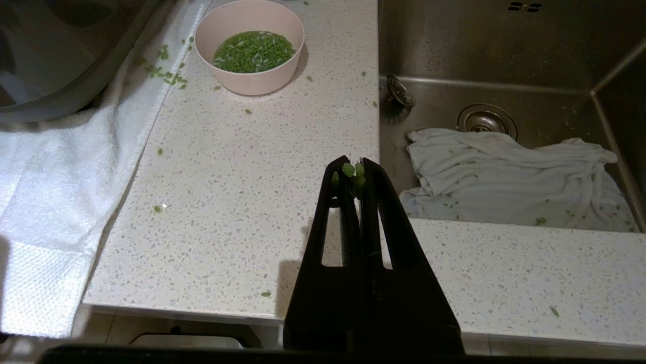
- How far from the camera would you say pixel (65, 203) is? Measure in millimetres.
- 323 mm
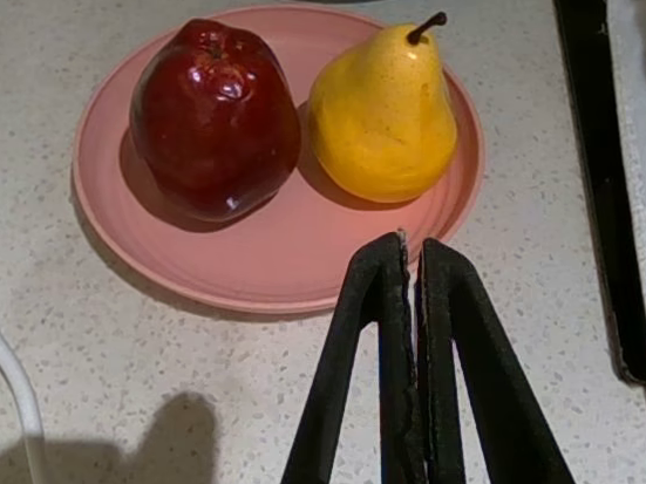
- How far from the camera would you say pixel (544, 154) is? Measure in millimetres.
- 381 mm
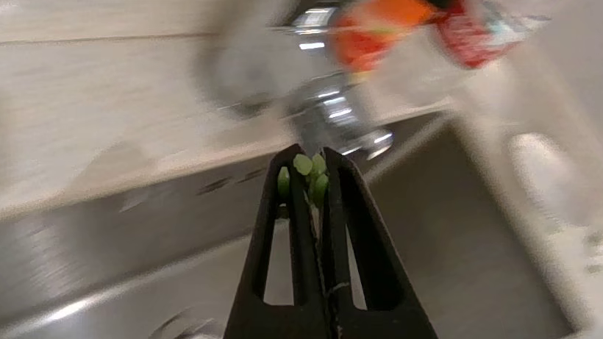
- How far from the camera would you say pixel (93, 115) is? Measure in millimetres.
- 233 mm
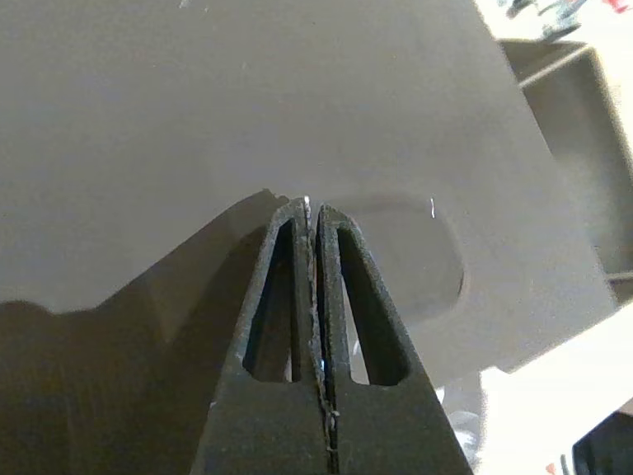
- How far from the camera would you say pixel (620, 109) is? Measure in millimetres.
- 1005 mm
